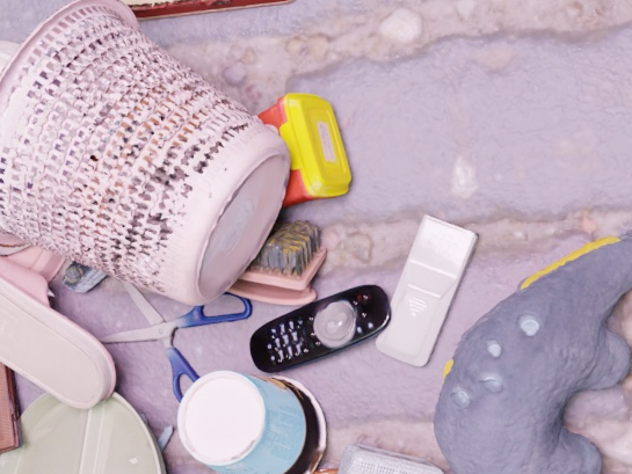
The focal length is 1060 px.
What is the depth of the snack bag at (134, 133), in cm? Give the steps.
Edge pixels: (127, 73), (127, 175)
True span ≈ 9.7 cm
Span in the image = 175 - 73 = 102 px
Depth = focal length · true span / span in the image = 1060 · 9.7 / 102 = 100.8 cm
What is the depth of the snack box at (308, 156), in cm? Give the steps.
Edge pixels: (290, 93), (320, 198)
True span ≈ 9.5 cm
Span in the image = √((320 - 290)² + (198 - 93)²) = 109 px
Depth = focal length · true span / span in the image = 1060 · 9.5 / 109 = 92.4 cm
